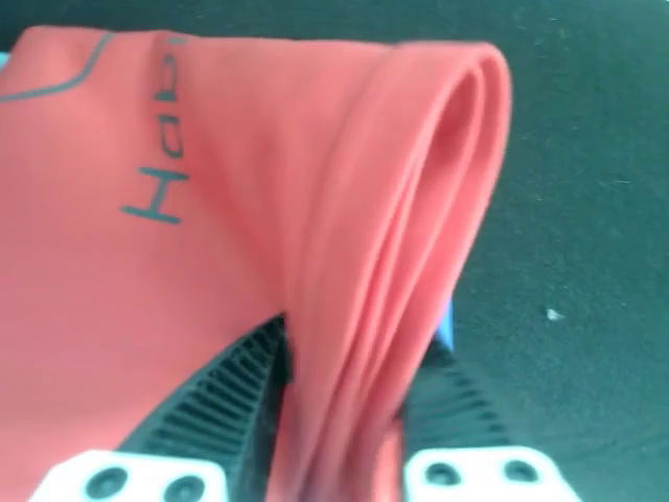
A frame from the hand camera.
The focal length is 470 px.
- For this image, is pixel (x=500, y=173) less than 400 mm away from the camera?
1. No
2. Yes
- 2
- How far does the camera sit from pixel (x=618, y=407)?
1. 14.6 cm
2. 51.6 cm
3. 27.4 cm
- 3
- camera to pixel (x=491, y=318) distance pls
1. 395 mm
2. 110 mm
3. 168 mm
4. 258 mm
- 4
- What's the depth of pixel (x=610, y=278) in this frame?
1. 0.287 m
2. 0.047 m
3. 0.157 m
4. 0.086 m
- 1
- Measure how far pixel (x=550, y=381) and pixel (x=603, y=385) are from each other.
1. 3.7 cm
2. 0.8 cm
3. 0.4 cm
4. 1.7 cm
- 1
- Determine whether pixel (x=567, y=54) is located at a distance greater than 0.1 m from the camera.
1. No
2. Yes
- 2
